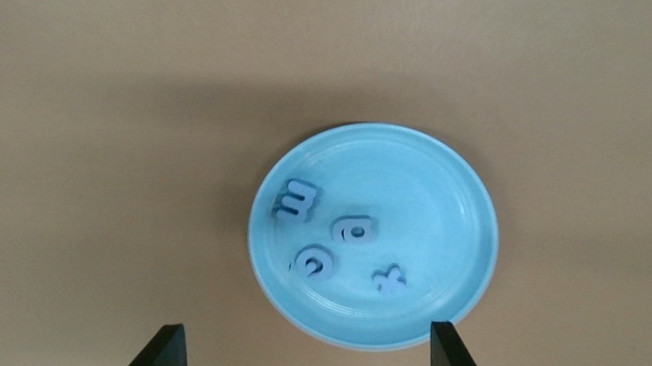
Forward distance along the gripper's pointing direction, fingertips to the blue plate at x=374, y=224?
Around 0.187 m to go.
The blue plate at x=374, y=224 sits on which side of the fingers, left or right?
My answer: right.
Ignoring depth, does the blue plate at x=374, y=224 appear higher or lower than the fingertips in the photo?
In the photo, the blue plate at x=374, y=224 appears higher than the fingertips.
